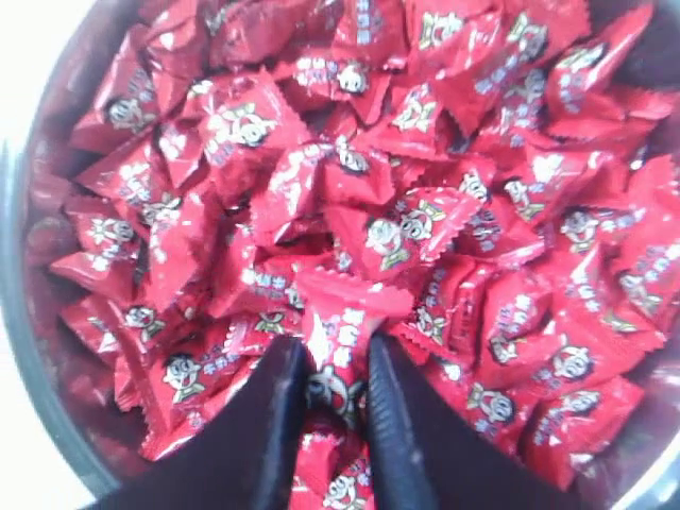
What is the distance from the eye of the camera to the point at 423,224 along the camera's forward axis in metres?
0.17

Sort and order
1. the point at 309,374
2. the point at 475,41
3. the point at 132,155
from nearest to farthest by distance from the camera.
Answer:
1. the point at 309,374
2. the point at 475,41
3. the point at 132,155

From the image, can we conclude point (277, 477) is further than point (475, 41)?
No

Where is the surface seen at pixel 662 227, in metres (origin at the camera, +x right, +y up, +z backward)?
(0.096, 0.001, -0.157)

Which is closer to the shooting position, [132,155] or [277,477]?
[277,477]

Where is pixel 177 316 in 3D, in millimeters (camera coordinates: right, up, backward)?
(-55, -29, -179)

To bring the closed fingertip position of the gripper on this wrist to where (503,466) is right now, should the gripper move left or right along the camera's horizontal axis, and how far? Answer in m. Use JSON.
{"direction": "right", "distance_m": 0.022}

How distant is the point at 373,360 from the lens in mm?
105

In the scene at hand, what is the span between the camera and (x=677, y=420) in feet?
0.49

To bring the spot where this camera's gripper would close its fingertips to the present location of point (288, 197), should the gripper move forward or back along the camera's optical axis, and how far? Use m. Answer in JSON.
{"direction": "forward", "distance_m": 0.031}

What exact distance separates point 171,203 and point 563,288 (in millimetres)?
135

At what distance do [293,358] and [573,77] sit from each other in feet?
0.40

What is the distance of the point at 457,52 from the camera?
161 millimetres

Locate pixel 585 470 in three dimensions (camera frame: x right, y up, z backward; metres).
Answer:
(0.076, -0.073, -0.163)

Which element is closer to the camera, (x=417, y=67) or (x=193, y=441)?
(x=193, y=441)

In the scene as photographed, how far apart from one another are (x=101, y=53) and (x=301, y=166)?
82mm

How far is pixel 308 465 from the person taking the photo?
176 mm

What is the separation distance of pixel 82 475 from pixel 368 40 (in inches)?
6.55

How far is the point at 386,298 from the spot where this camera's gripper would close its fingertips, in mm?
23

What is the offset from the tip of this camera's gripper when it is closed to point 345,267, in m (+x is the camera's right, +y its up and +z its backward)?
(0.003, 0.022, -0.029)

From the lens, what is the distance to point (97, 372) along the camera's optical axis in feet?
0.60

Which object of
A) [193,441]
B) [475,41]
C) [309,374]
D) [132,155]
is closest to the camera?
[193,441]

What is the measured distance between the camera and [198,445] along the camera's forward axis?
74 millimetres

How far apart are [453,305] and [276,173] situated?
0.07 m

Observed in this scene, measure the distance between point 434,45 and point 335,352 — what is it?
106 millimetres

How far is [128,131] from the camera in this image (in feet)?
0.59

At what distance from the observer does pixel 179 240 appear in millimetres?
169
